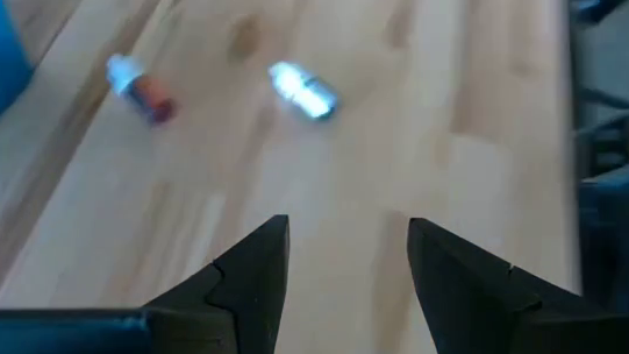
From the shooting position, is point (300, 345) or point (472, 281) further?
point (300, 345)

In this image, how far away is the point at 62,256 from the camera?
198mm

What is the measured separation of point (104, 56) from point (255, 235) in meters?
0.22

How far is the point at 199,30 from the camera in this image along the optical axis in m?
0.27

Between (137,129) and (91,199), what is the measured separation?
0.05m

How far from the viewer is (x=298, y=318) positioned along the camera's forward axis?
0.21 meters

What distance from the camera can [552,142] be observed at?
0.970 feet

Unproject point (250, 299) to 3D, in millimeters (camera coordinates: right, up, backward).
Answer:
(-11, -21, -65)

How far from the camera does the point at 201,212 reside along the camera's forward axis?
22.1 cm

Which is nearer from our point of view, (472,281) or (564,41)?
(472,281)

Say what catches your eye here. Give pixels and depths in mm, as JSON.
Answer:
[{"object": "white cap", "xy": [123, 72], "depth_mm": 226}]

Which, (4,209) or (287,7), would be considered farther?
(287,7)

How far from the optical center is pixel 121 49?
24.8cm

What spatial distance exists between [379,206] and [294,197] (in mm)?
56

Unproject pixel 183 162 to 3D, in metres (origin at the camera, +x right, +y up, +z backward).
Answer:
(-0.079, 0.009, -0.229)

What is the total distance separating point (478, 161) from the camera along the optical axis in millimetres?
274

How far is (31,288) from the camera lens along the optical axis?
190 mm

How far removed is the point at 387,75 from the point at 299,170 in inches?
4.24
